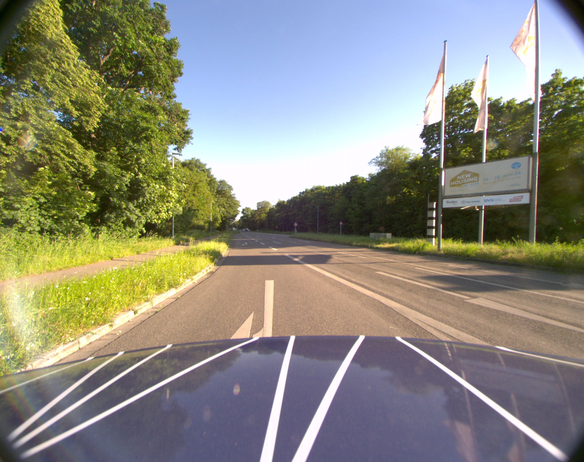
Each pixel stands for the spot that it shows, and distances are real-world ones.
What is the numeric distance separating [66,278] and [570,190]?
3896 cm

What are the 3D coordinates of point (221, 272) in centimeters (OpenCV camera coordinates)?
(-293, 160, 843)

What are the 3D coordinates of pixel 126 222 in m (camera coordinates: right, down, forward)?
(-11.51, -0.77, 14.16)

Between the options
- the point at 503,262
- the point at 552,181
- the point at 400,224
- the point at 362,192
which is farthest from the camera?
the point at 362,192

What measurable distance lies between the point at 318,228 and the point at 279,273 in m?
54.4

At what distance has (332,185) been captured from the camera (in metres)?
71.8

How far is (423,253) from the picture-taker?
1150 centimetres

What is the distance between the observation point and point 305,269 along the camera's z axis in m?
8.63

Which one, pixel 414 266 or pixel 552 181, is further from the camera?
pixel 552 181

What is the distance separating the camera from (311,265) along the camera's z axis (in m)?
9.49

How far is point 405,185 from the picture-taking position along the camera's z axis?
34.9 metres

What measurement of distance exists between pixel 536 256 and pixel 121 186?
20.3m

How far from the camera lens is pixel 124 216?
42.2 feet

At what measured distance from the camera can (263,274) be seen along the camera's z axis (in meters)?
7.72

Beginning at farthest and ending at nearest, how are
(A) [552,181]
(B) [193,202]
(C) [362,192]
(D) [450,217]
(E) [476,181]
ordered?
(C) [362,192], (B) [193,202], (D) [450,217], (A) [552,181], (E) [476,181]

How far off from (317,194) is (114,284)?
2515 inches

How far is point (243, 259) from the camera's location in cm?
1174

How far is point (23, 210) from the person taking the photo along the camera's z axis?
827cm

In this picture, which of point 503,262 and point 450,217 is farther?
point 450,217

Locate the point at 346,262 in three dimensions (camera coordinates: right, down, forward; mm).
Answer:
(2637, 1461, 10197)

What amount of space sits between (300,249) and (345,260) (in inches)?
232

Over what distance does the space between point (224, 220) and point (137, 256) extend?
70.6 m

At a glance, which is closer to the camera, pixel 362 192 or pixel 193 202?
pixel 193 202
